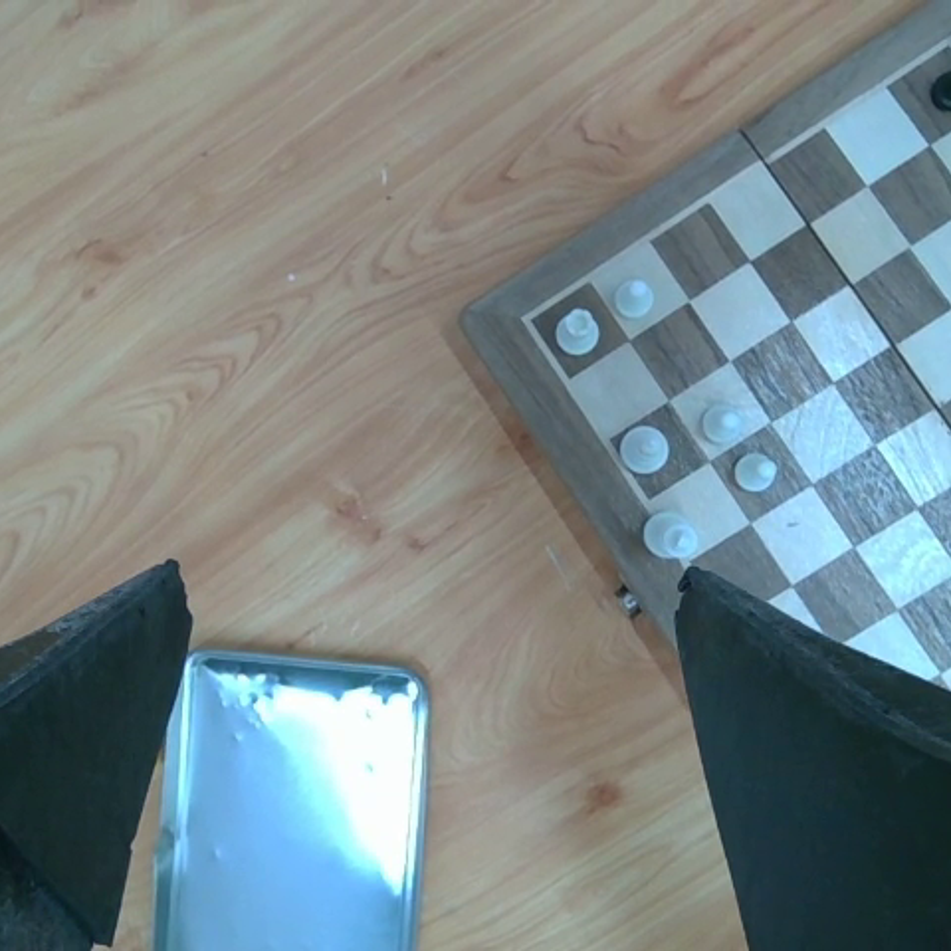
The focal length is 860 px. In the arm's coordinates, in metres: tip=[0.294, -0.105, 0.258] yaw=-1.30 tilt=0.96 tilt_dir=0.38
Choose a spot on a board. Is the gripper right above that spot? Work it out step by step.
Board: at (888, 268)
Going straight down, the gripper lands at: (513, 556)
Error right in the picture ≈ 0.155 m
Error up in the picture ≈ 0.122 m
Picture right, in the arm's axes = (cos(yaw), sin(yaw)) = (cos(-1.30), sin(-1.30)) = (0.267, -0.964)
Picture up, in the arm's axes = (-sin(yaw), cos(yaw)) = (0.964, 0.267)
Move = error right · picture right + error up · picture up = 0.155 · (0.267, -0.964) + 0.122 · (0.964, 0.267) = (0.159, -0.117) m
New position = tip + move = (0.294, -0.105) + (0.159, -0.117) = (0.453, -0.222) m
Length of the move = √(0.159² + (-0.117)²) = 0.197 m
Lined up (within 0.02 m)? 0.197 ≥ 0.02, so no
